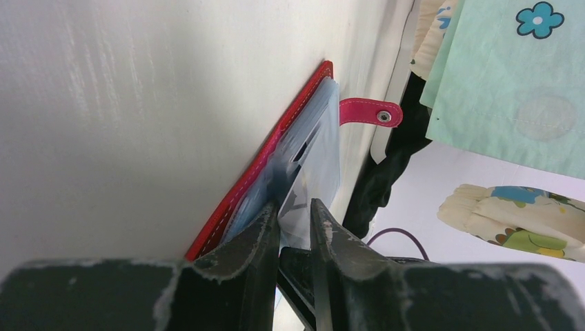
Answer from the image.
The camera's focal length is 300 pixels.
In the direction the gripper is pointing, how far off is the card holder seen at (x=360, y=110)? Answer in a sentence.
To be level with the card holder seen at (x=360, y=110), the gripper must still advance 6.7 centimetres.

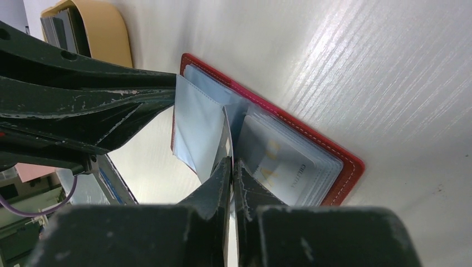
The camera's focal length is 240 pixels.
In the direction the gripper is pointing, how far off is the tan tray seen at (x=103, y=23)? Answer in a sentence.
To be level with the tan tray seen at (x=103, y=23), the gripper must still advance 14.8 centimetres.

